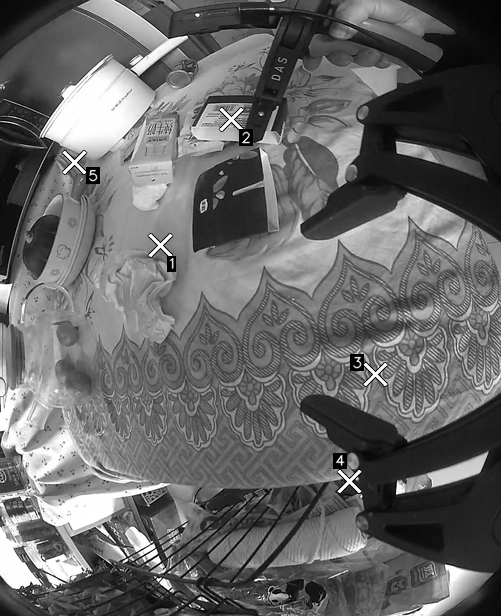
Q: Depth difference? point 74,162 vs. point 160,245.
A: 16.8 cm
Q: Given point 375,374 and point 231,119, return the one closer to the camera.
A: point 375,374
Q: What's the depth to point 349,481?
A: 17.1 cm
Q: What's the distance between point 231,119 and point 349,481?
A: 37.2 cm
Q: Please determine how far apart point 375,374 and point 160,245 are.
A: 23.1 cm
